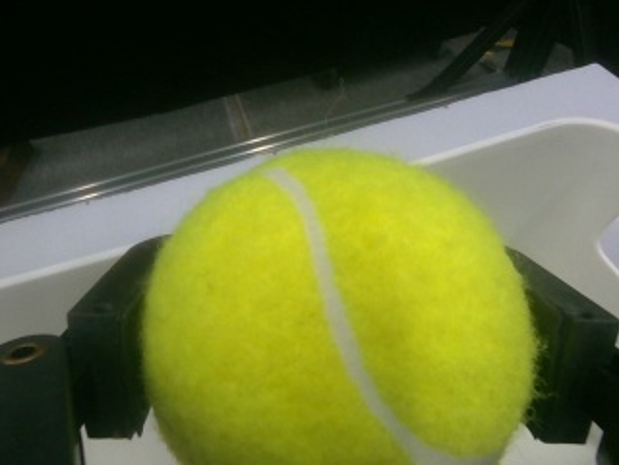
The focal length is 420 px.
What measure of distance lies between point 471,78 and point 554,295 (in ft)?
5.08

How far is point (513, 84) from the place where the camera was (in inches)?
54.95

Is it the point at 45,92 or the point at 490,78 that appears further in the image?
the point at 490,78

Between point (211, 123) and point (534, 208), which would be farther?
point (211, 123)

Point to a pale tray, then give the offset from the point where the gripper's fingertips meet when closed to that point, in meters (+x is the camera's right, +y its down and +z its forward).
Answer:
(548,185), offset (0.088, -0.024, 0.050)

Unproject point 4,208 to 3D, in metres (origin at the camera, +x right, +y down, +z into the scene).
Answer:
(-0.828, -0.066, 1.079)

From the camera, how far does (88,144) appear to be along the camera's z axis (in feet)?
4.02

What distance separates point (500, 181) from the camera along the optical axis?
0.16 meters

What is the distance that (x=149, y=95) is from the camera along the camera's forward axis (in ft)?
3.48

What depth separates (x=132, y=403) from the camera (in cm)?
6.8

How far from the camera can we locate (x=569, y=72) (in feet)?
1.06

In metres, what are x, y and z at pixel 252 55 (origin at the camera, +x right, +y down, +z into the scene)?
(-0.148, -0.455, 1.071)

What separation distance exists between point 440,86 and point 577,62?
1.197ft

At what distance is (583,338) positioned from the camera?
7.1 centimetres

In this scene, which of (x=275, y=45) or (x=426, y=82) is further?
(x=426, y=82)

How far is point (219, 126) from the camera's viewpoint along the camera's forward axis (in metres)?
1.27

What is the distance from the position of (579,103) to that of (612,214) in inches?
7.34

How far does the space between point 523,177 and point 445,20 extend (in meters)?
1.21

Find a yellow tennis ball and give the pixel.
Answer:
[335, 314]
